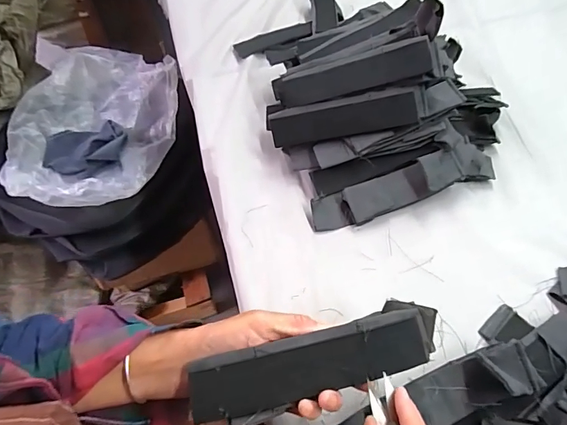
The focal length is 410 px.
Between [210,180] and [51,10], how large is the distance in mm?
883

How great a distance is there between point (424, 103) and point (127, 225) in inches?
25.35

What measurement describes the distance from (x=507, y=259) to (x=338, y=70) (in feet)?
1.006

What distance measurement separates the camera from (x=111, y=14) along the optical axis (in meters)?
1.560

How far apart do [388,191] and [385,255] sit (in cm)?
8.0

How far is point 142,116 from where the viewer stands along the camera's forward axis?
99.0cm

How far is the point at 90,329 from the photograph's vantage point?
359 mm

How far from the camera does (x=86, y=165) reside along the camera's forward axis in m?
0.954

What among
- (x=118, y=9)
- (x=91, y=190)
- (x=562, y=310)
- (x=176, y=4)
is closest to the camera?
(x=562, y=310)

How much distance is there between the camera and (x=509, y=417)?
352mm

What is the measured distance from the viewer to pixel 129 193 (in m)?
0.867

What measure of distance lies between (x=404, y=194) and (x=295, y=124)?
0.164 m

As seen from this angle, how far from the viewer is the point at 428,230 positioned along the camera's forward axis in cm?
49.5

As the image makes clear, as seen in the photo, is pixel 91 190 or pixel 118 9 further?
pixel 118 9

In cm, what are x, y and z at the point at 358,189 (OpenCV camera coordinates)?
(9.5, -2.9, 50.7)

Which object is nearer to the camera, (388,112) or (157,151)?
(388,112)

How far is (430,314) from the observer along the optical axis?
33.2 cm

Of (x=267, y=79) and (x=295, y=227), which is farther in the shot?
(x=267, y=79)

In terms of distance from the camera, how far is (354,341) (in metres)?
0.316

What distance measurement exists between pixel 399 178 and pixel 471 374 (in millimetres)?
245

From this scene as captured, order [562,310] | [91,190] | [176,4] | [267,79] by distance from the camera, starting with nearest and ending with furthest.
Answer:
[562,310] < [267,79] < [91,190] < [176,4]

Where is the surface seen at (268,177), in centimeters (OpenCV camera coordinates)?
(-1.8, -4.7, 56.7)

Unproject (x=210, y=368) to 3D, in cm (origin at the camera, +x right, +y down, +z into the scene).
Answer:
(-5.2, 11.5, 31.3)
